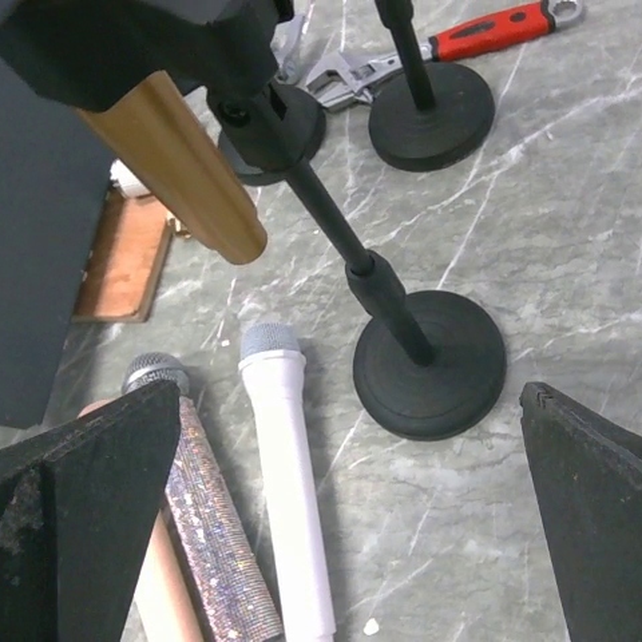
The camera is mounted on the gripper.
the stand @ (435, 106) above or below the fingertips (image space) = Above.
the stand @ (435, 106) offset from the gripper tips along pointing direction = 37 cm.
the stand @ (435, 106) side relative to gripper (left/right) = Right.
